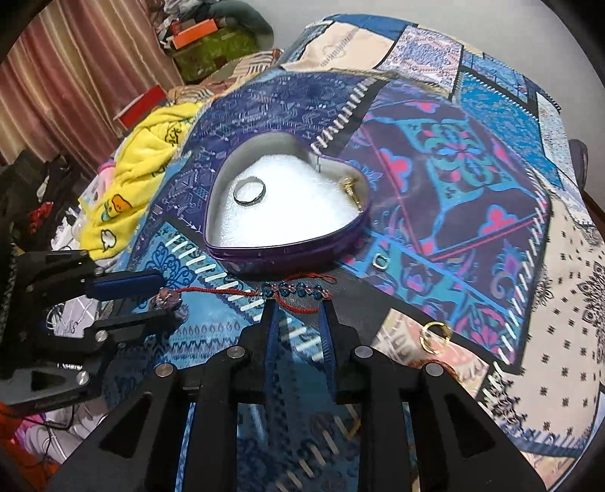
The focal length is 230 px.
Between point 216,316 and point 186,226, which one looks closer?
point 216,316

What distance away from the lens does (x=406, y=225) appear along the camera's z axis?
14.8 centimetres

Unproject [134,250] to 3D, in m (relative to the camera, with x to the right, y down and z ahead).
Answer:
(-0.154, 0.000, 0.185)

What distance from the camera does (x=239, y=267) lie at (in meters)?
0.133

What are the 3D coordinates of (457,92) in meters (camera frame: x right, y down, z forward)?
(0.321, -0.312, 0.298)

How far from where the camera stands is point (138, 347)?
0.412 ft

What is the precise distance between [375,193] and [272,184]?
74mm

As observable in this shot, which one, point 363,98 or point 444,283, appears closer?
point 444,283

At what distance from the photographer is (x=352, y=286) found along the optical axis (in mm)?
135

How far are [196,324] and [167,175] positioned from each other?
171 mm

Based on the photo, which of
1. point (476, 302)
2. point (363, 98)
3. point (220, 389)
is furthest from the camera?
point (363, 98)

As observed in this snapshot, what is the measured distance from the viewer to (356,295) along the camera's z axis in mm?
131

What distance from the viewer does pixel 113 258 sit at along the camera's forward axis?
35.7 cm

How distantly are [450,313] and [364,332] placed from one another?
2.29 inches

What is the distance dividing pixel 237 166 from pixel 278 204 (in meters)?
0.046

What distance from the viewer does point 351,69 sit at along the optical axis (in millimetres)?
351

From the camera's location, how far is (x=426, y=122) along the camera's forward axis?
159mm
